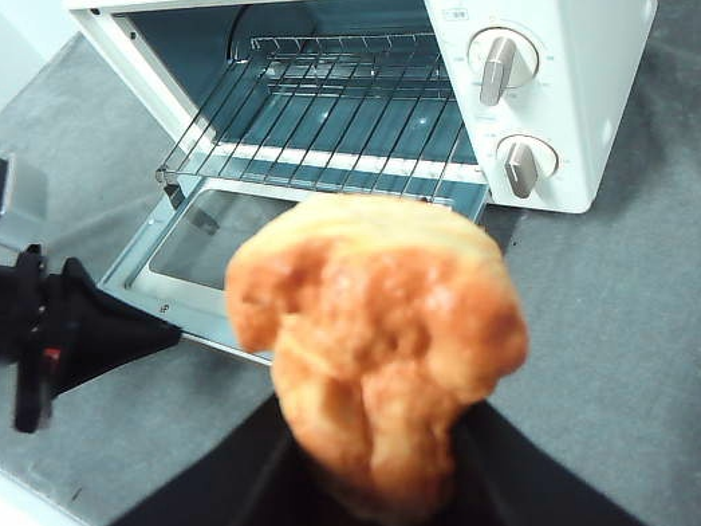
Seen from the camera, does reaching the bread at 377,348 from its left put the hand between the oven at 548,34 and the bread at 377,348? no
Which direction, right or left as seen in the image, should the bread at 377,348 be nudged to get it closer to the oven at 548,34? right
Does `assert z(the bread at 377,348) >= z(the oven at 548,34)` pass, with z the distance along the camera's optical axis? no
